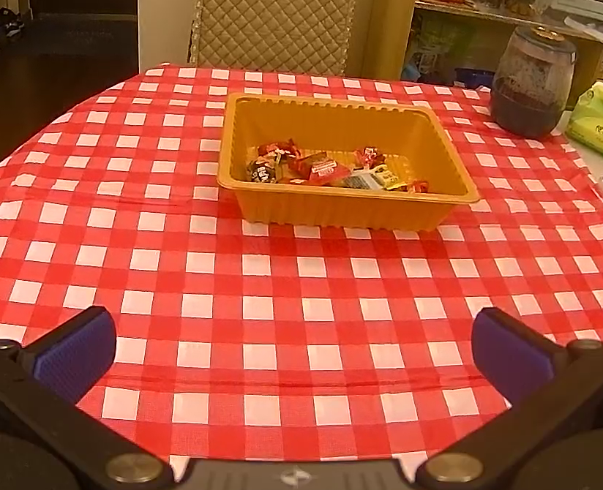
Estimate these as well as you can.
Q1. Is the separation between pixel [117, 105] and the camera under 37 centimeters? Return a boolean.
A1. False

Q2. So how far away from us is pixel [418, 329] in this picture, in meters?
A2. 0.506 meters from the camera.

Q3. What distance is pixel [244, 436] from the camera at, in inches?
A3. About 15.9 inches.

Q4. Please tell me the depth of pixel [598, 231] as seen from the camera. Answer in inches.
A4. It's about 25.5 inches away.

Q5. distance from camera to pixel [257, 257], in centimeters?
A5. Its depth is about 55.4 centimeters.

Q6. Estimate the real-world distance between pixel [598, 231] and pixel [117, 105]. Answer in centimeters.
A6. Roughly 69.8 centimeters.

